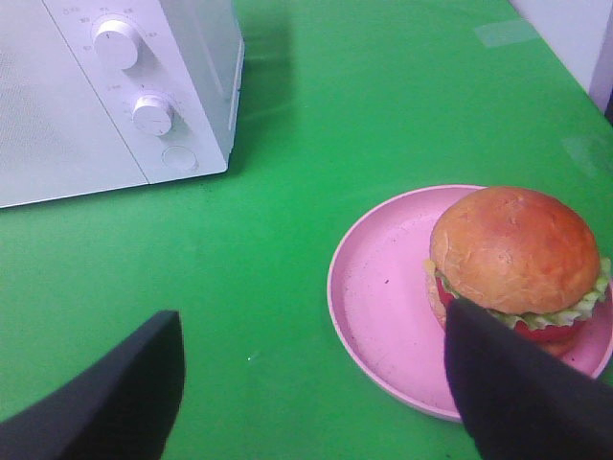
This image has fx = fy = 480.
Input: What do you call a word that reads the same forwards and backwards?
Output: A palindrome.
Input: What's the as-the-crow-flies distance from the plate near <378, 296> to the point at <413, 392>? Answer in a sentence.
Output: The estimated distance from the point at <413, 392> to the plate near <378, 296> is 8.1 cm.
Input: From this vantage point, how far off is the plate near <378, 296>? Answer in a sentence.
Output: Measured from the camera, the plate near <378, 296> is 39.1 cm away.
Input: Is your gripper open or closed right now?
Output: Your gripper is open, with a wide gap between its two fingers.
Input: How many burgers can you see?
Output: Just one.
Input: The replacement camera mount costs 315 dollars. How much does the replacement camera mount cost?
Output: The replacement camera mount costs 315 dollars.
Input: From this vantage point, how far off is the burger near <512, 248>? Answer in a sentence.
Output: Along the camera's viewing axis, the burger near <512, 248> is 28.8 cm out.
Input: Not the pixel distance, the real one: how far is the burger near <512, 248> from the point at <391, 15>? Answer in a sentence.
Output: The vector from the burger near <512, 248> to the point at <391, 15> has a length of 57.1 cm.
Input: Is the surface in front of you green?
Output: Yes, it's green.
